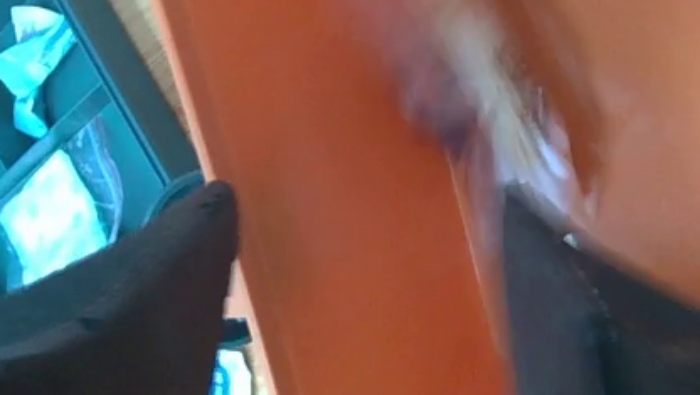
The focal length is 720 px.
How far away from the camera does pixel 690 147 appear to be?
0.238m

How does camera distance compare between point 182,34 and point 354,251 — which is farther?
point 354,251

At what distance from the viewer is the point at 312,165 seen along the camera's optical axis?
207 millimetres

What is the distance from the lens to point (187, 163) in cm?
34.7

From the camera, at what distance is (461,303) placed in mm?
267

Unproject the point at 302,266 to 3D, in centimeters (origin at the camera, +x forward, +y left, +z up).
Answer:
(20.1, 1.3, -1.8)

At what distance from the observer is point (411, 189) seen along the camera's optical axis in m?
0.246

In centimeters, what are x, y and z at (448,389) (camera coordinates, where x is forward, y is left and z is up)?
(25.4, -3.4, -6.5)

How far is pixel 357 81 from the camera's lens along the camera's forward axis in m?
0.227

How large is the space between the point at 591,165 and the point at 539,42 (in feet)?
0.158

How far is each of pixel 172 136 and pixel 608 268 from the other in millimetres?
280

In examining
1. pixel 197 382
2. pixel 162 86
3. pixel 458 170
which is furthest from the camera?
pixel 162 86

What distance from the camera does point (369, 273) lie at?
0.737 feet

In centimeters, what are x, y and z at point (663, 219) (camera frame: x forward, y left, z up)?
(25.0, -11.0, -0.8)

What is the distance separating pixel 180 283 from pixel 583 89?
0.593 feet

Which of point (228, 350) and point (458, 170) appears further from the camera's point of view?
point (228, 350)

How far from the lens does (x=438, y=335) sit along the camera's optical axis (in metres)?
0.253

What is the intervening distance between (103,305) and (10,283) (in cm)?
42.1

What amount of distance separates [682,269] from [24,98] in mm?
336

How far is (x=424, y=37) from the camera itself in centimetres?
24.9

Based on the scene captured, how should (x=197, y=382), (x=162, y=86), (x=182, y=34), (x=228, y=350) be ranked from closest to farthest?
1. (x=197, y=382)
2. (x=182, y=34)
3. (x=162, y=86)
4. (x=228, y=350)

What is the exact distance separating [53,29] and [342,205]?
0.753 feet

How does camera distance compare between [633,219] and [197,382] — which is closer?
[197,382]
